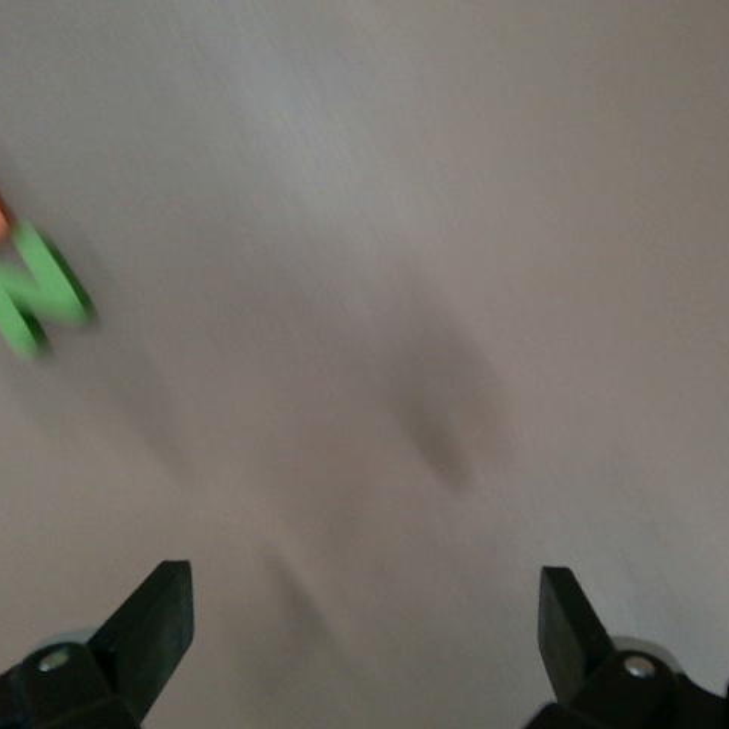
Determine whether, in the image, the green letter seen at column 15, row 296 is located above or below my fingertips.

Above

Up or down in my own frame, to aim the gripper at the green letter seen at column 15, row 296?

Up

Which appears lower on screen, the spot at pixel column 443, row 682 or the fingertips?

The spot at pixel column 443, row 682

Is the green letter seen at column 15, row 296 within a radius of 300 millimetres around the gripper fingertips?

Yes

